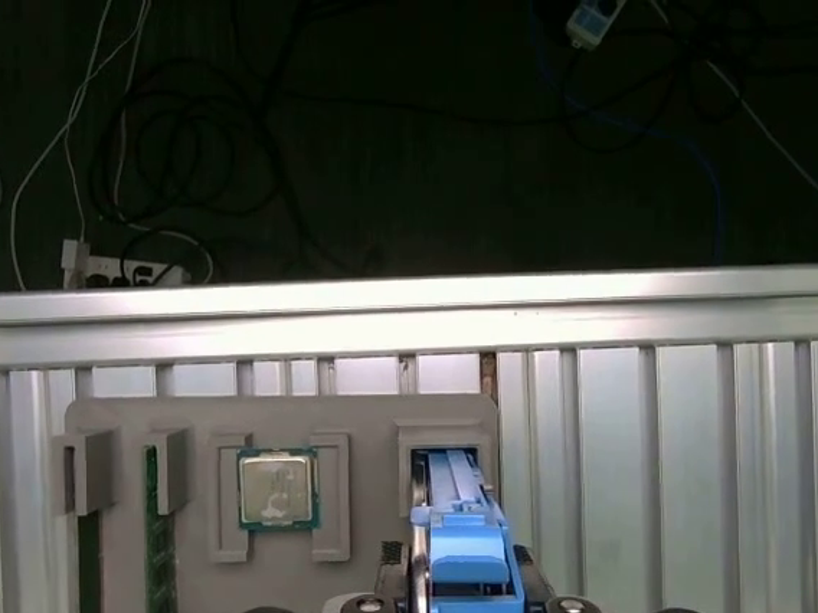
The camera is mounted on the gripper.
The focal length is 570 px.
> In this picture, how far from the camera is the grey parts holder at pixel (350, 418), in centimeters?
It's about 27.4 centimeters away.
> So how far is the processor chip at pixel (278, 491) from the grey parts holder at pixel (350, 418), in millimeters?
Estimated: 47 millimeters.
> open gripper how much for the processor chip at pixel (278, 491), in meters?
About 0.037 meters.
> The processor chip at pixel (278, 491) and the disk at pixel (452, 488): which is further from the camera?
My answer is the processor chip.
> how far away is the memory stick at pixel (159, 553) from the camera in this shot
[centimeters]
I'd say 25.5 centimeters.
